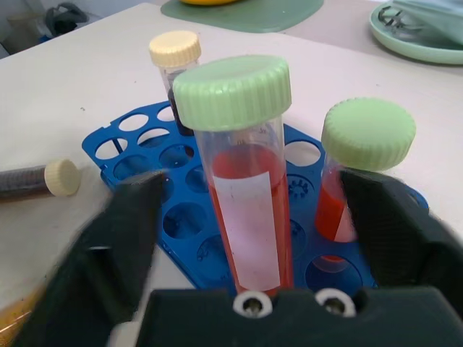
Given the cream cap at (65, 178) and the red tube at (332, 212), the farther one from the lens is the cream cap.
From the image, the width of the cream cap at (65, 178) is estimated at 1.2 in.
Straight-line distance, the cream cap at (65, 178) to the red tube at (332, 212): 8.7 in.
